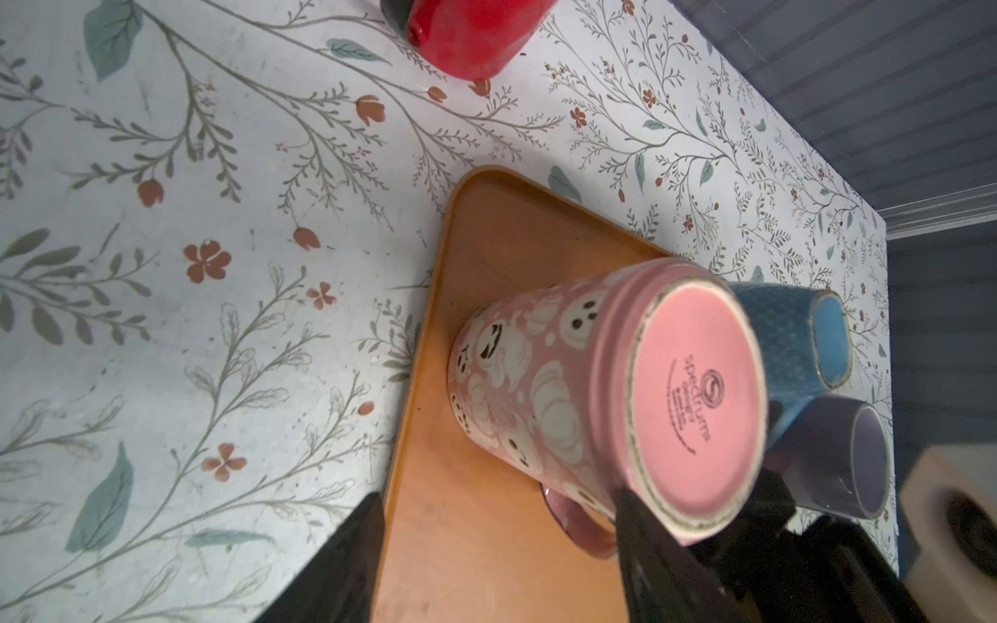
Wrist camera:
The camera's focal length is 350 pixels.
Which way should the wrist camera pan, right or left, to push the blue mug at (797, 316) out of the image soonest?
Left
If x were measured rightward from the left edge, which of the blue mug at (797, 316) and the image centre would have the higher x, the object or the centre?
The object
